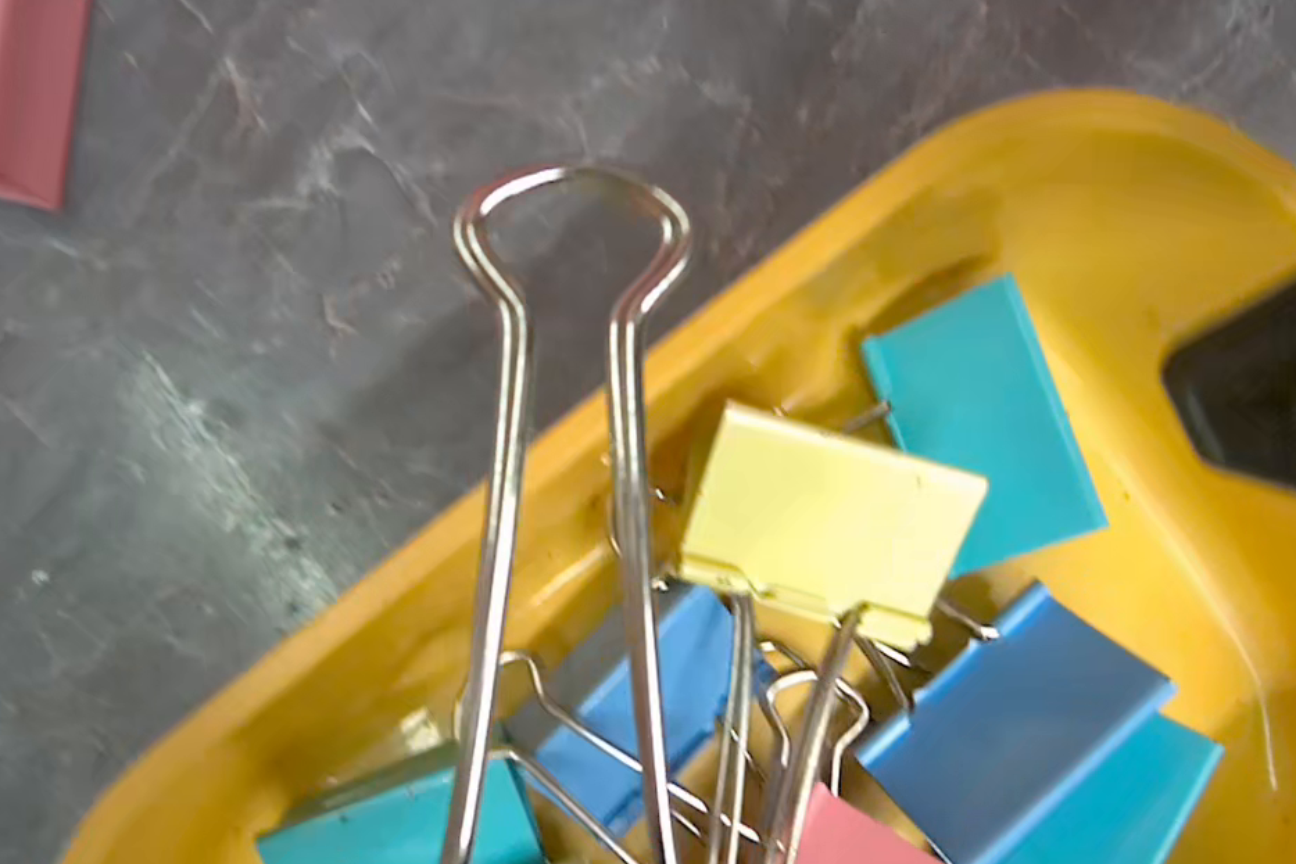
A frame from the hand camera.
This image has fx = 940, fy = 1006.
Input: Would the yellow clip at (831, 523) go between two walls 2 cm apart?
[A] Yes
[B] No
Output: [B] No
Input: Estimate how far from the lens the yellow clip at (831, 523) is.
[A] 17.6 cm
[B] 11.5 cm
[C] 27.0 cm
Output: [A] 17.6 cm
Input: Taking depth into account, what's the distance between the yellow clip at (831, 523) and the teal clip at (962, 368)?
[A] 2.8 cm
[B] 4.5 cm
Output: [B] 4.5 cm
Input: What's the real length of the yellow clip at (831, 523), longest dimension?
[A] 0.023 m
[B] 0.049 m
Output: [B] 0.049 m
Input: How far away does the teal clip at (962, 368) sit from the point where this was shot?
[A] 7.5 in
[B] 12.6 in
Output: [A] 7.5 in
